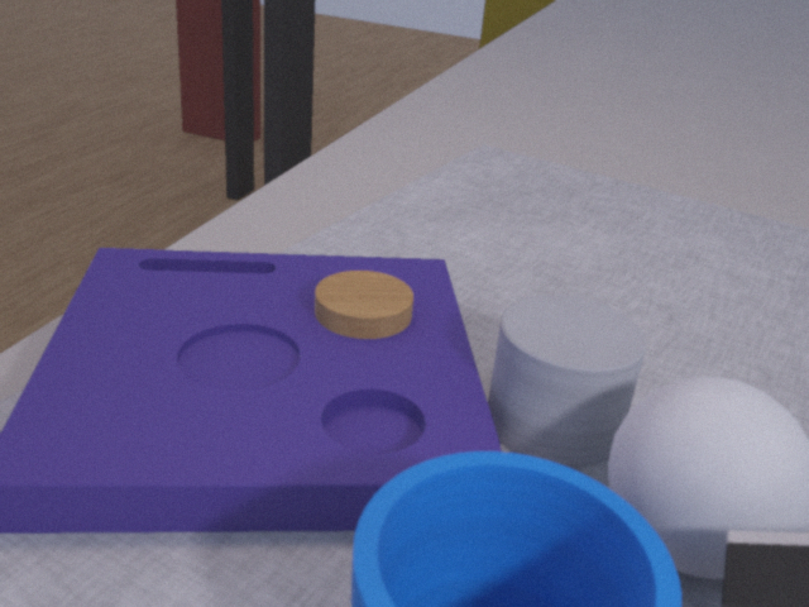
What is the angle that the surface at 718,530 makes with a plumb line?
10 deg
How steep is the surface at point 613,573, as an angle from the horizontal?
87 deg
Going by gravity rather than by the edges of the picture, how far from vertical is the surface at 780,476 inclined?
40 deg
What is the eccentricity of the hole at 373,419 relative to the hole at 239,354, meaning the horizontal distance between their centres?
5.6cm
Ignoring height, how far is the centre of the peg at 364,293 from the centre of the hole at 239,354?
5.3cm
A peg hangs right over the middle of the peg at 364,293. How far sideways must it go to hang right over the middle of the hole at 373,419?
6.6cm
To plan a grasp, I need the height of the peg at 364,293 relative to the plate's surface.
0.9cm
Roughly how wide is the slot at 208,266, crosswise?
1.1cm
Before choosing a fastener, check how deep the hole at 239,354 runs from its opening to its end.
0.3cm
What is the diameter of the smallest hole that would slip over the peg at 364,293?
3.7cm
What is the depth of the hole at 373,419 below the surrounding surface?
0.7cm
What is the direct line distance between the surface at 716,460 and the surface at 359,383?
11.5cm
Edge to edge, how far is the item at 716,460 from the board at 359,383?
2.8cm
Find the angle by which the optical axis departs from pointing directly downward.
61 deg
